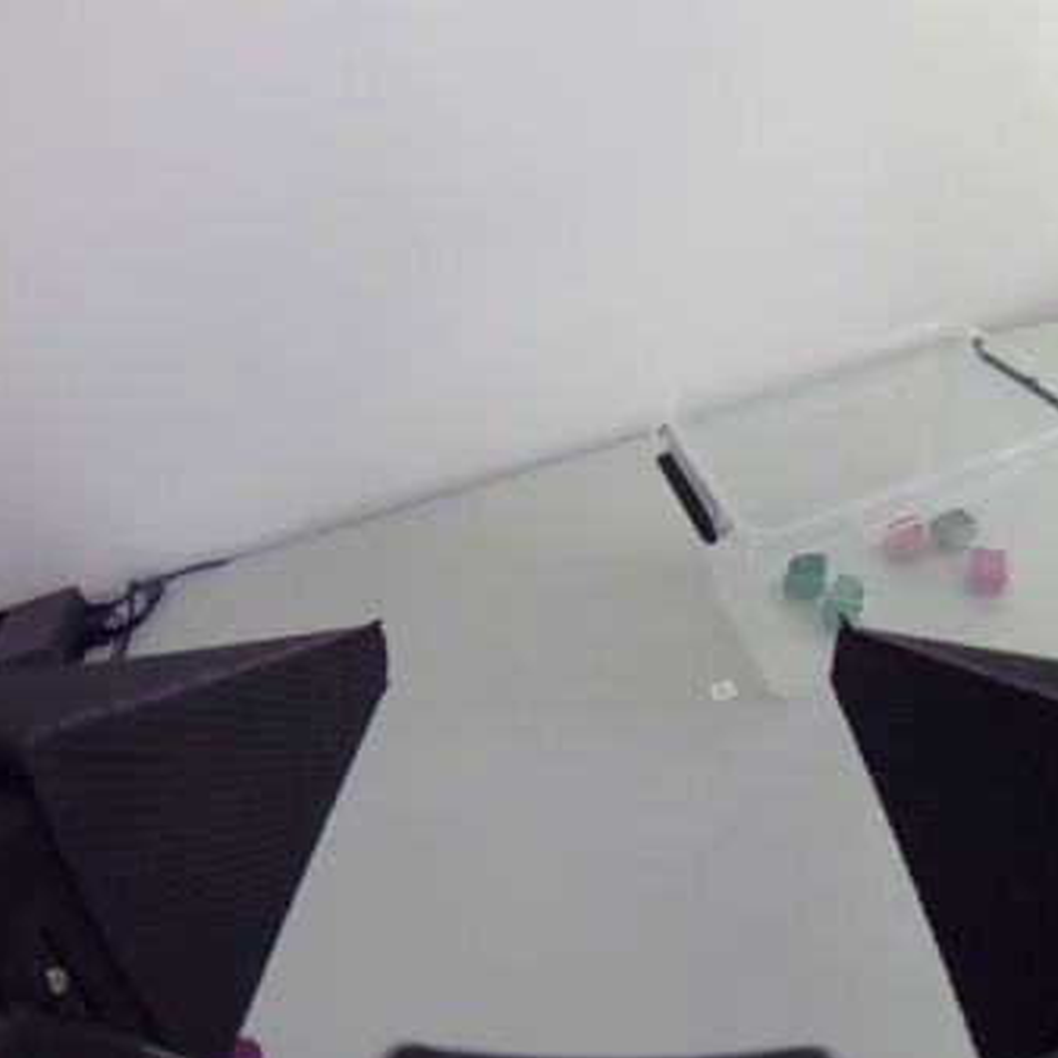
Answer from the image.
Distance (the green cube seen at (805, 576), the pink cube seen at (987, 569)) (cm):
21.9
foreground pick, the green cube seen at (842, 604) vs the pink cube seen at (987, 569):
green cube
